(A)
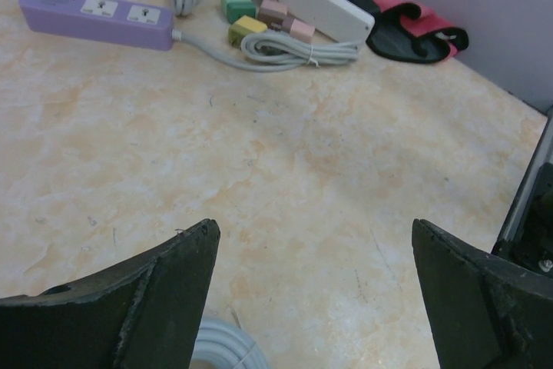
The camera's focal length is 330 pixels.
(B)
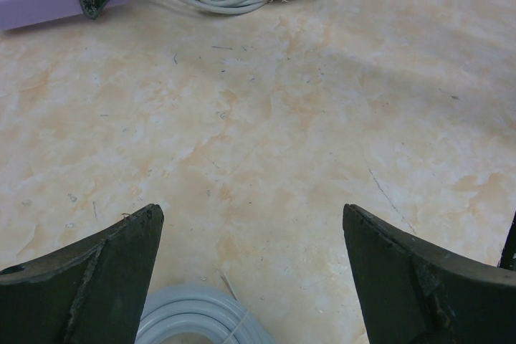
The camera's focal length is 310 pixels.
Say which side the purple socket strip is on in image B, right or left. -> left
